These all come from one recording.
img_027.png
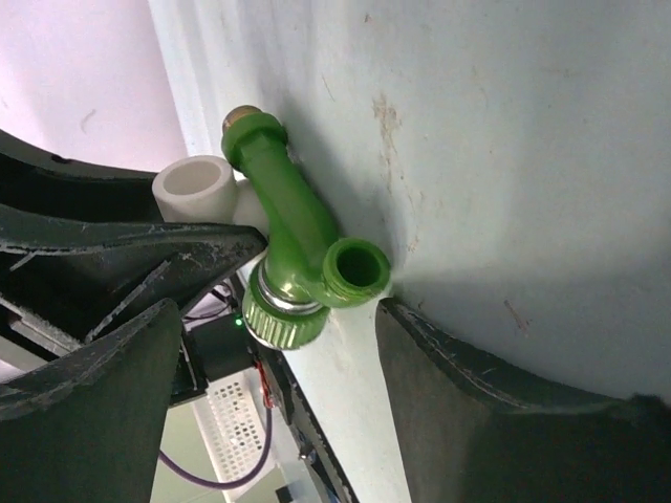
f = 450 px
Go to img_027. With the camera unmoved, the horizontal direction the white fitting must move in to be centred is right.
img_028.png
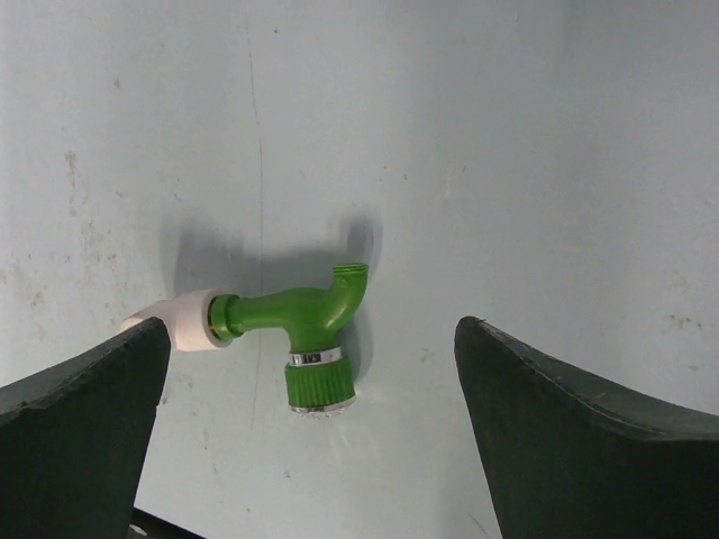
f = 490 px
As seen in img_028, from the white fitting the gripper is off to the right.
